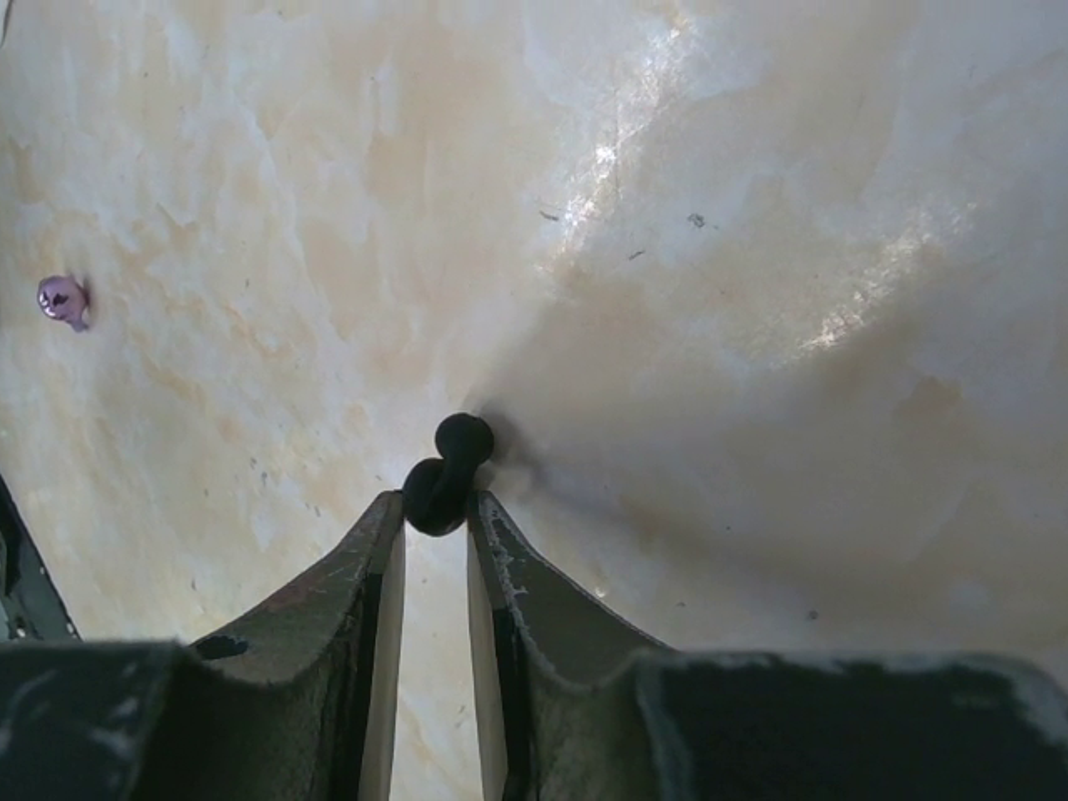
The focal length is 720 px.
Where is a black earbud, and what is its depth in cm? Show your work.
Pixel: (438, 484)
Endpoints: (421, 529), (472, 415)
Size in pixels = √((472 - 421)² + (529 - 415)²) = 125 px
Actual size ≈ 2.6 cm
Distance = focal length × actual size / size in pixels = 720 × 2.6 / 125 = 15.0 cm
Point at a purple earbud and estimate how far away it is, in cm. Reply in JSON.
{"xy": [59, 291], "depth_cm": 29.9}
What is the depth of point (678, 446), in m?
0.127
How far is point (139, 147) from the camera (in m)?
0.244
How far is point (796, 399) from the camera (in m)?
0.111
